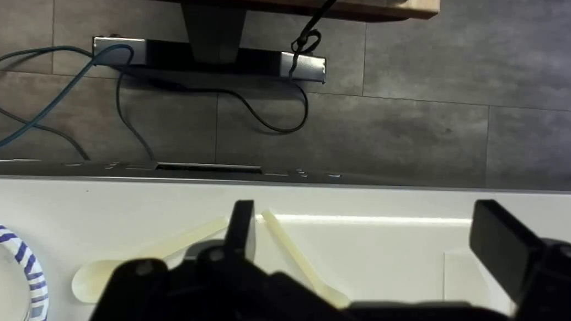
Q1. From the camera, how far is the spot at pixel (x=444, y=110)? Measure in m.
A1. 1.36

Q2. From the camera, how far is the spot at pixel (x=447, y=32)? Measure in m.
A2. 1.36

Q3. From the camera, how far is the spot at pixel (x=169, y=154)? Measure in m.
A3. 1.24

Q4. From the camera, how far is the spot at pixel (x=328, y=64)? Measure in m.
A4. 1.30

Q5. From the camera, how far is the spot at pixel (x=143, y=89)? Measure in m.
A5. 1.22

